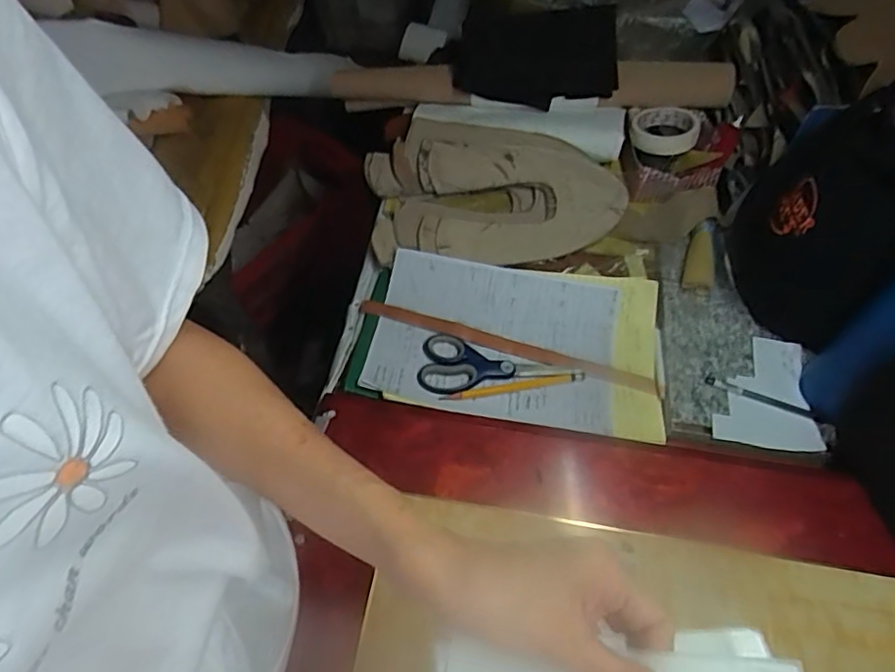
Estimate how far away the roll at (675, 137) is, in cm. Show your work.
Endpoints: (628, 131), (700, 131)
Real size ≈ 10.7 cm
Apparent size = 700 − 628 = 72 px
Focal length ≈ 600 px
Depth = focal length × real size / apparent size = 600 × 10.7 / 72 = 89.2 cm
